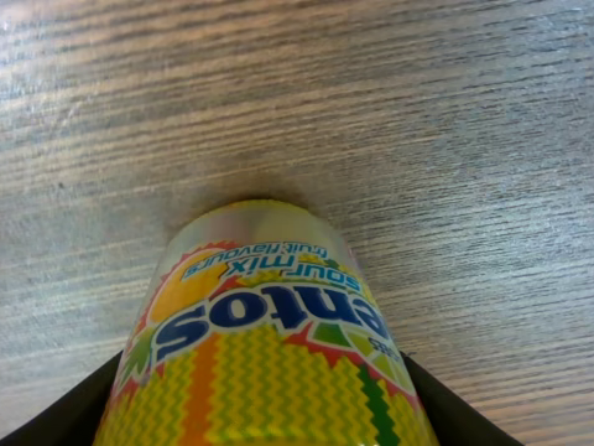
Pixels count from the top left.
For the spot at x=425, y=378 and the spot at x=464, y=219, which is farther from the camera?
The farther one is the spot at x=464, y=219.
So how far away from us is the spot at x=282, y=302 in this picture, in cm?
Around 7 centimetres.
Taking depth into account, what's the distance between the spot at x=282, y=302 and the spot at x=318, y=340, in cm?
Approximately 1 centimetre.
depth of the spot at x=318, y=340
Report lengths in cm.
I'd say 7 centimetres.
Measured from the camera, is the spot at x=303, y=114 farther than the spot at x=434, y=390? (Y/N)
Y
Depth estimate for the spot at x=465, y=39, please. Report lengths in cm.
About 10 centimetres from the camera.
